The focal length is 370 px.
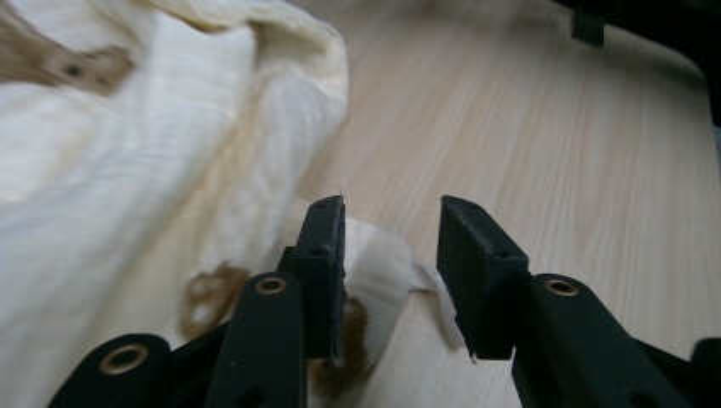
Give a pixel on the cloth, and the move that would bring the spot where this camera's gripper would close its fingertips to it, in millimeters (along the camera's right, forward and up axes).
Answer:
[128,170], offset (-76, -8, 17)

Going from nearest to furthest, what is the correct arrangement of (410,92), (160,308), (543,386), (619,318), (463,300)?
(543,386)
(463,300)
(160,308)
(619,318)
(410,92)

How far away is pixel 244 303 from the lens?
64 mm

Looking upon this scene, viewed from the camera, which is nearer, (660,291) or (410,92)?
(660,291)

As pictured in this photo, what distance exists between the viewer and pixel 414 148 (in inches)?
6.66

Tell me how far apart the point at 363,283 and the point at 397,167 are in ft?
0.18

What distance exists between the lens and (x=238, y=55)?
0.14m

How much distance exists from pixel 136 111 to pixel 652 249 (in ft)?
0.69

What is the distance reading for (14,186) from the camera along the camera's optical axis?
0.12 metres

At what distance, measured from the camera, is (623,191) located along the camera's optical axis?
17.6 cm

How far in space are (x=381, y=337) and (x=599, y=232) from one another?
10.9 centimetres

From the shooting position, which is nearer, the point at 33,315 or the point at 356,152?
the point at 33,315

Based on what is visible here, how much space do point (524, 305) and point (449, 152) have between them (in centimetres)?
11.1

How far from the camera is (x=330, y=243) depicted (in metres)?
0.08

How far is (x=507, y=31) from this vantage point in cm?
23.6

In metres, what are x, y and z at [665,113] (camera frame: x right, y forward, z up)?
(0.179, 0.215, 0.054)

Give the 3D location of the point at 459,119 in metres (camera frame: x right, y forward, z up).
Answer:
(0.050, 0.184, 0.042)

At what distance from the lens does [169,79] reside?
0.416 ft
